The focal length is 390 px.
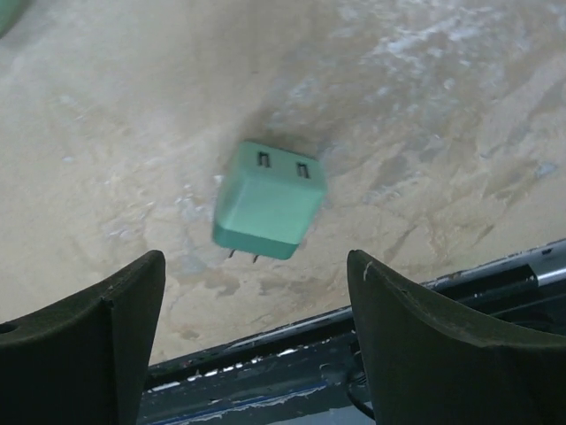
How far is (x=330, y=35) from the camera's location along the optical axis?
0.145 metres

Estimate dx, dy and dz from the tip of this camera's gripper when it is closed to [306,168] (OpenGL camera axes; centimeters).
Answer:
(2.1, 3.7, -2.3)

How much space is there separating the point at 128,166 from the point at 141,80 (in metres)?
0.044

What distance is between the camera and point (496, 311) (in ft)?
0.853

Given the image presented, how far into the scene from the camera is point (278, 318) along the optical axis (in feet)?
0.876

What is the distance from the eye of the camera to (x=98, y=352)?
0.085 meters

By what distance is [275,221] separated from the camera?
169mm

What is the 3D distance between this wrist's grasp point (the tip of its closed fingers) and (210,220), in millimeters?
62

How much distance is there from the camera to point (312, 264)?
231mm

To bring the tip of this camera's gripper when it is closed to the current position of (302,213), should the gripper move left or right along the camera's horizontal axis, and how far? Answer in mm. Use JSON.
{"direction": "right", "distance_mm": 19}

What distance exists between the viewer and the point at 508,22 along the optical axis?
146 millimetres

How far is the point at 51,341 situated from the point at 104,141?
0.398ft

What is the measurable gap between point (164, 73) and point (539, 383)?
14.8cm

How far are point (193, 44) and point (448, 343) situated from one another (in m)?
0.130

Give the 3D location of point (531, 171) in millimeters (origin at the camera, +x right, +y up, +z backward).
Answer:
(121, 20, -193)

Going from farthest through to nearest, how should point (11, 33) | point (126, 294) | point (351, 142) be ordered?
1. point (351, 142)
2. point (11, 33)
3. point (126, 294)

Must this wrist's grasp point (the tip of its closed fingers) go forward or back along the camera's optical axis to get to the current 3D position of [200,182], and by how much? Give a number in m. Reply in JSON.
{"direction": "forward", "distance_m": 0.037}

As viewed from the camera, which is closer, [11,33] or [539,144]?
[11,33]

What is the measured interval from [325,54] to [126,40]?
7.5 centimetres

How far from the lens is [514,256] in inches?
9.51

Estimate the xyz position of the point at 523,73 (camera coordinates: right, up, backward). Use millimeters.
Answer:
(96, 56, -160)

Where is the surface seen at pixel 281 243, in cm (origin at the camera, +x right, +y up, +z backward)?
(-0.1, -1.5, -17.8)

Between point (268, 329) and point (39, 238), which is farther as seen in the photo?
point (268, 329)

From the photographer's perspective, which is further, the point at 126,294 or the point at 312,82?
the point at 312,82

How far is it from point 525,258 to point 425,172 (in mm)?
110

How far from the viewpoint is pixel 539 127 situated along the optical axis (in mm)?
177

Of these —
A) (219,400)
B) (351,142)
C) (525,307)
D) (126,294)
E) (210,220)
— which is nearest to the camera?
(126,294)
